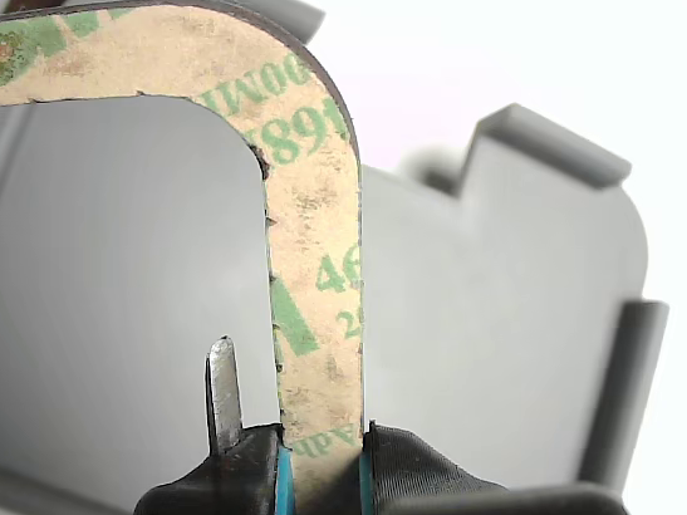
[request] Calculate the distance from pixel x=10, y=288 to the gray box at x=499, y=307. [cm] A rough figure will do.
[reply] Approximately 18 centimetres.
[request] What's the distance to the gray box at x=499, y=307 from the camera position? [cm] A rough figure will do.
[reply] Approximately 32 centimetres.
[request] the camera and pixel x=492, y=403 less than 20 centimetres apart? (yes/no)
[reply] No.
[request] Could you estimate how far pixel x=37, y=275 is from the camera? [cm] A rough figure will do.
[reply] Approximately 28 centimetres.
